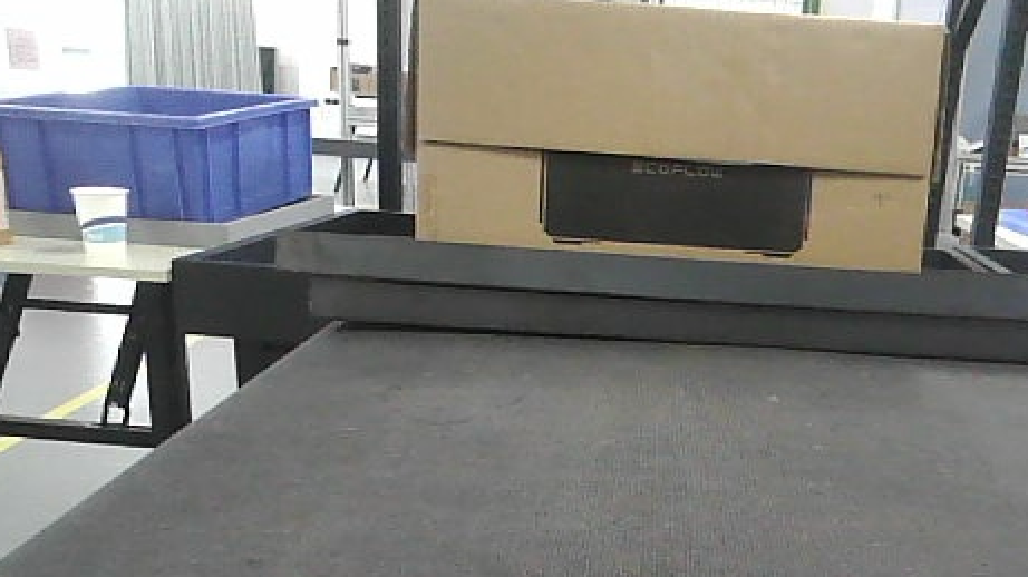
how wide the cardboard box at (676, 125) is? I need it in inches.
Around 8.2 inches across.
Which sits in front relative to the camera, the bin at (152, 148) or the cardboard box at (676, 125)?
The cardboard box is closer to the camera.
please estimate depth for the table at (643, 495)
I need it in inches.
Depth: 24.5 inches.
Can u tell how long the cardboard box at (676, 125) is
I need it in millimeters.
Around 455 millimeters, longest side.
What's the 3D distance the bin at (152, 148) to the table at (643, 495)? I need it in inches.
Just about 43.7 inches.
